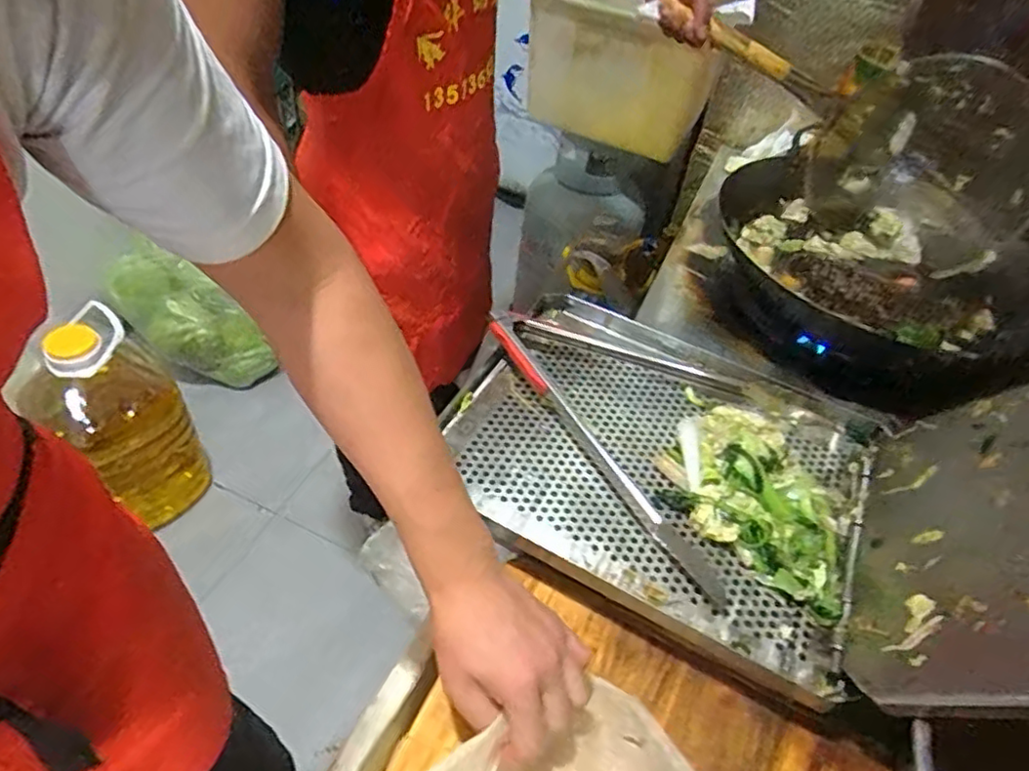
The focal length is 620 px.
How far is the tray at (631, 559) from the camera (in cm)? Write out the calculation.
Edge pixels: (444, 424), (841, 643)
Physical span ≈ 44.0 cm
Span in the image = √((841 - 444)² + (643 - 424)²) = 453 px
Depth = focal length × physical span / span in the image = 620 × 44.0 / 453 = 60.2 cm
